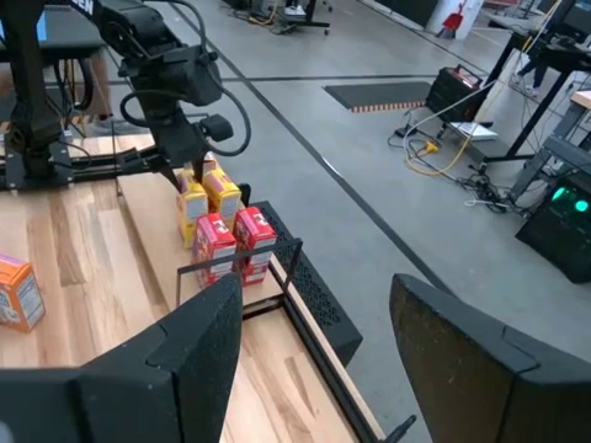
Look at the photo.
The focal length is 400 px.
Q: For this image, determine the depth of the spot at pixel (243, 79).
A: 3.61 m
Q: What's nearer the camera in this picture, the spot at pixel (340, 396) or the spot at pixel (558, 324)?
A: the spot at pixel (340, 396)
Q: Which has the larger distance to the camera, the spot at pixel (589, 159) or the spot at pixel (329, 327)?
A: the spot at pixel (589, 159)
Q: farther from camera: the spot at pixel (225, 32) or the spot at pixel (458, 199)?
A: the spot at pixel (225, 32)
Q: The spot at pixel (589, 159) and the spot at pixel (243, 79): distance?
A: 2.68 m
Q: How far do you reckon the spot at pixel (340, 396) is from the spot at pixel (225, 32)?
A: 4.59 m
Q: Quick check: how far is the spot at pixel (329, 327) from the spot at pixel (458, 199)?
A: 2.09 m
